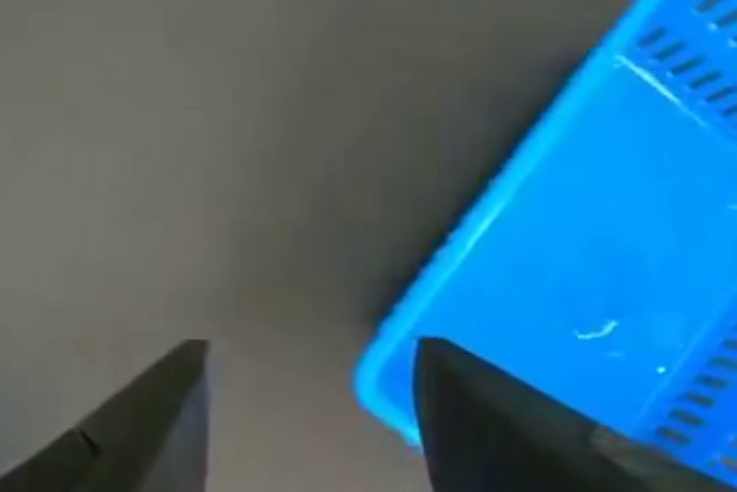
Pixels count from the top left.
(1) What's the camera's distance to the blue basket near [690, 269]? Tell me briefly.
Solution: Depth: 9.1 inches.
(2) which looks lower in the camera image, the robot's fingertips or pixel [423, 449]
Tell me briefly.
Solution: Pixel [423, 449] is lower in the camera image.
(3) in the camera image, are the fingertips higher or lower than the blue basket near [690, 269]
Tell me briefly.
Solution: The fingertips are lower in the camera image.
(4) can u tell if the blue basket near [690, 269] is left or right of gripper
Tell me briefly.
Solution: Going by the photo, right.
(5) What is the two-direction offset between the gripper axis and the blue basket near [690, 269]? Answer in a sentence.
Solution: Shift 5.1 inches right and 1.2 inches down.
